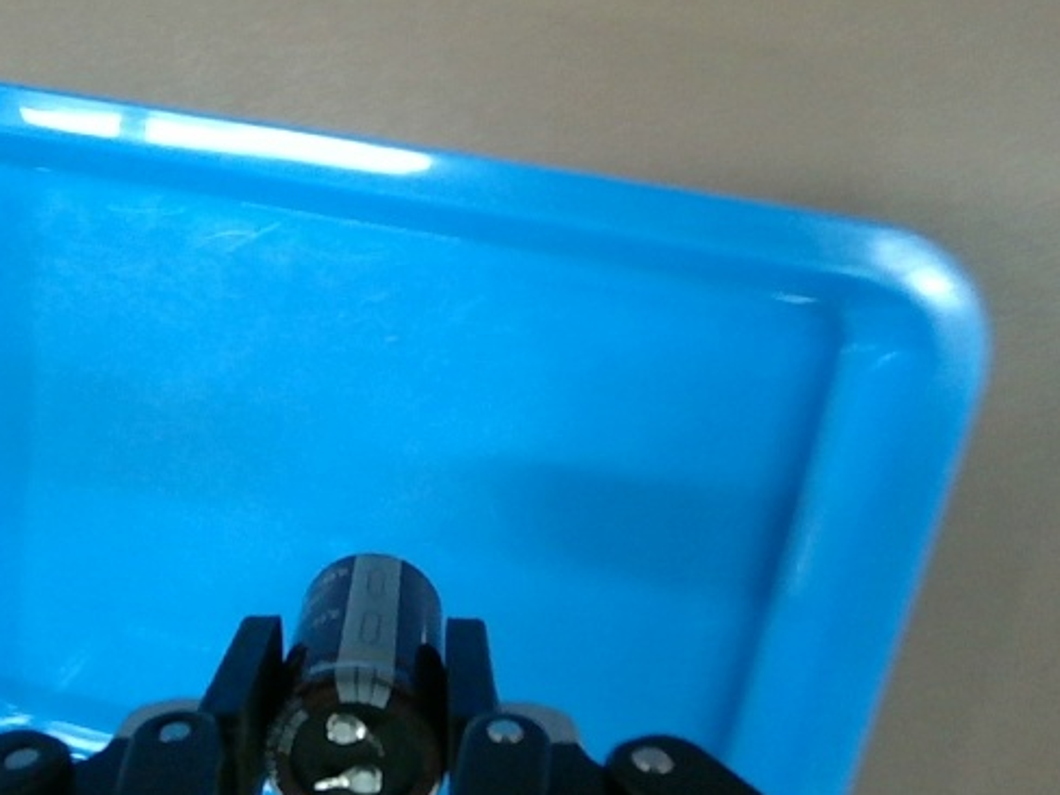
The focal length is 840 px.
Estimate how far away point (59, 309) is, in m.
0.28
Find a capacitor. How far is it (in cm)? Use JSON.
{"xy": [355, 743], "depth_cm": 12.8}
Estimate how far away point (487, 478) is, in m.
0.27
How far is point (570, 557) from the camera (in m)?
0.28
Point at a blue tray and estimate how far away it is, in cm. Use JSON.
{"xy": [168, 359], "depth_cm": 27.8}
